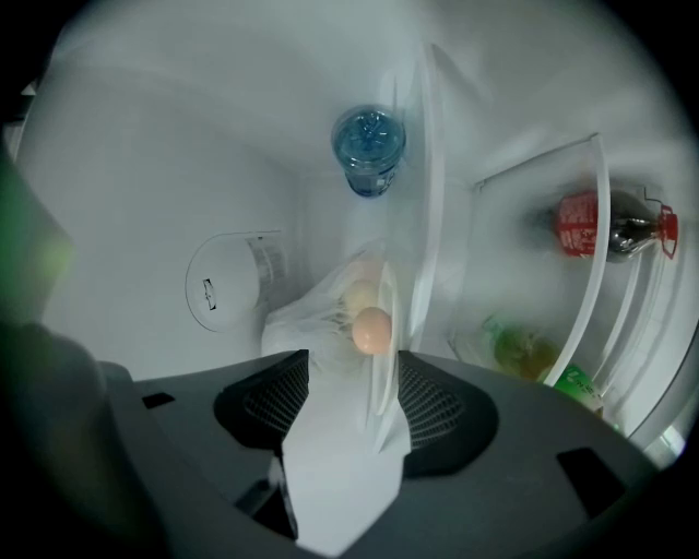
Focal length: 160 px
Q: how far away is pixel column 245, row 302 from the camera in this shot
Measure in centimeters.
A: 21.1 centimeters.
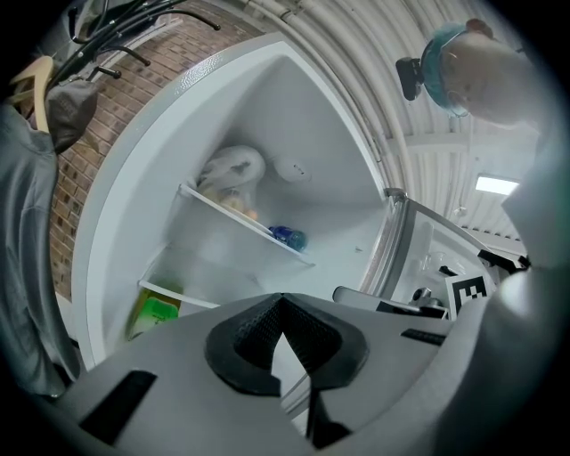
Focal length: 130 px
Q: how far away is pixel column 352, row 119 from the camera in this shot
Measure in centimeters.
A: 18.9 centimeters.
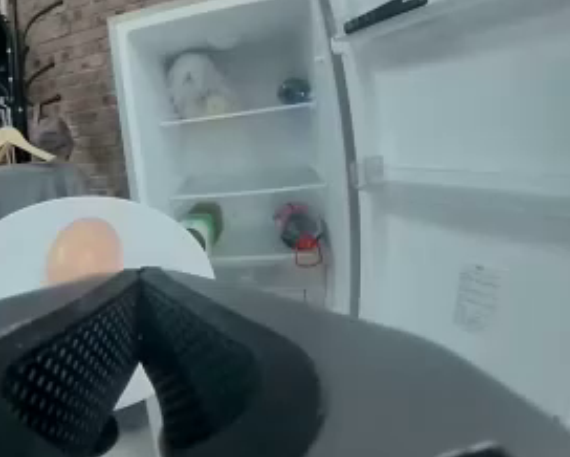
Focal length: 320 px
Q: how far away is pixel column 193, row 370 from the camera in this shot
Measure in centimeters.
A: 9.4 centimeters.
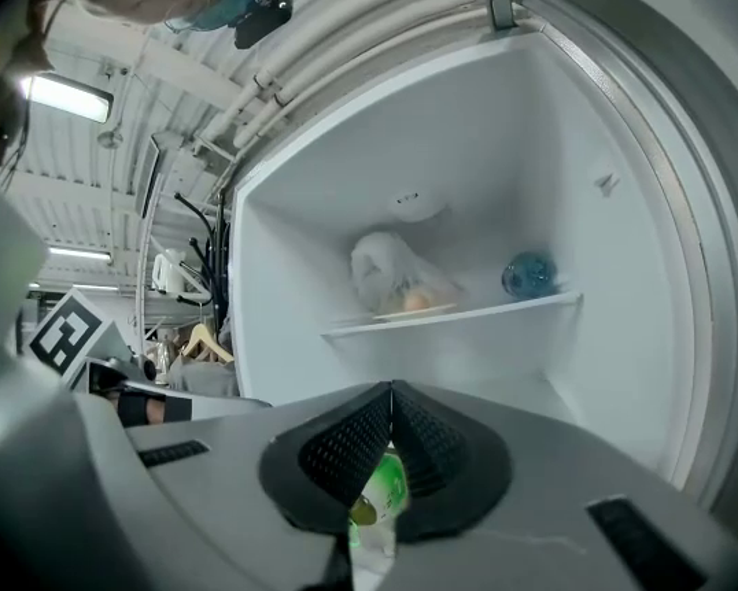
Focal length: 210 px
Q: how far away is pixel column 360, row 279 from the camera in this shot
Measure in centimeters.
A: 45.4 centimeters.
